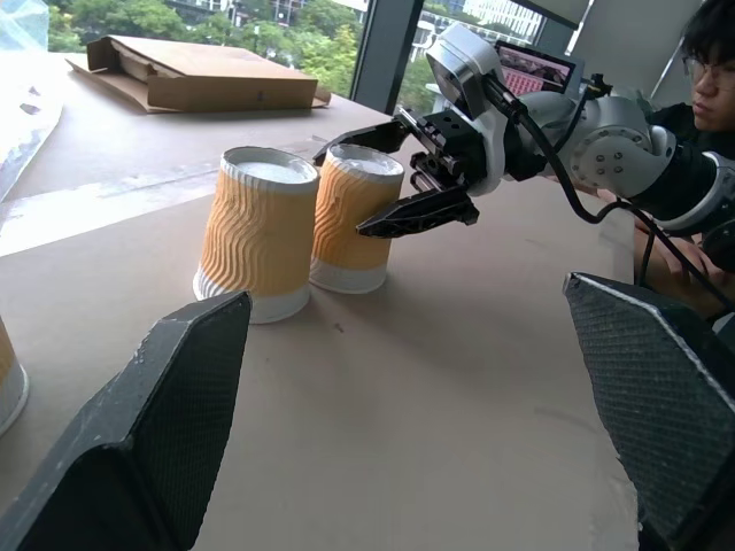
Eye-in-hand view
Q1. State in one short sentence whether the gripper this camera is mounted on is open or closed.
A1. The gripper is open, with its two fingers wide apart.

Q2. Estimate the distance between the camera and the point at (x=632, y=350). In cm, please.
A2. The camera is 7.5 centimetres from the point at (x=632, y=350).

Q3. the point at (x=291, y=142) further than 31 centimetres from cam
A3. yes

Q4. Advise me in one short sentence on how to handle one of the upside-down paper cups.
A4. Grip it gently around the sides so that the paper wall doesn't get crushed.

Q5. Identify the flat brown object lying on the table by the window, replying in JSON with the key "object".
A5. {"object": "cardboard box"}

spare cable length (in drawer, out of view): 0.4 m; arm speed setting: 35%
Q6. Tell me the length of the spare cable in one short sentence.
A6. The spare cable is 0.4 m long.

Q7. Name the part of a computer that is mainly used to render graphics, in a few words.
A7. The graphics card (GPU)

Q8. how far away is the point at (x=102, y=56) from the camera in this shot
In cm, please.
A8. Looks like 57.6 centimetres.

